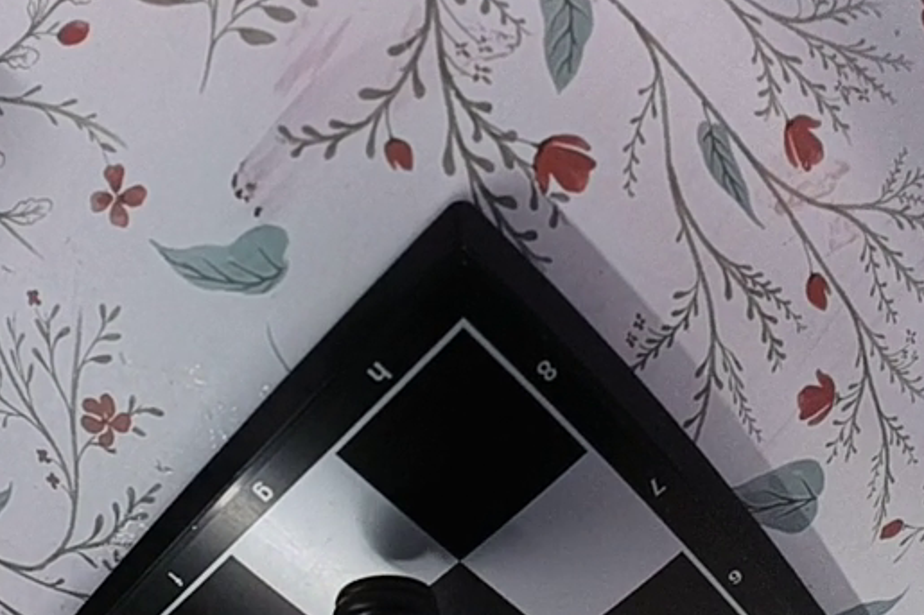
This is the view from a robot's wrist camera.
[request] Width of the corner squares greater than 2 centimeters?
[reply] Yes
